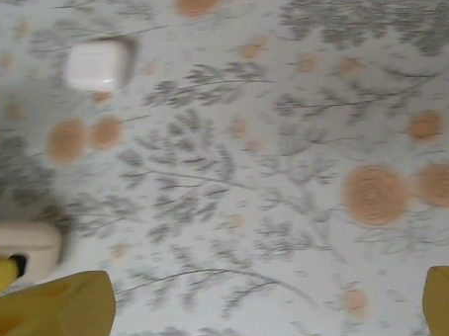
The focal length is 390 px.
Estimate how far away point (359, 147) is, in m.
0.26
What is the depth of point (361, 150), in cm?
25.7
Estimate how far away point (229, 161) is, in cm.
28.4
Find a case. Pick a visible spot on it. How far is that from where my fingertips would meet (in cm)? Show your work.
Where the fingertips would meet: pixel (268, 287), depth ~ 9.3 cm
Case: pixel (98, 66), depth ~ 31.8 cm
Forward = object depth - fingertip depth = 31.8 - 9.3 = 22.5 cm
Right of the fingertips ~ -13.8 cm
Down from the fingertips ~ -9.6 cm
Distance = sqrt(forward**2 + right**2 + down**2) = sqrt(22.5**2 + (-13.8)**2 + (-9.6)**2) = 28.1 cm
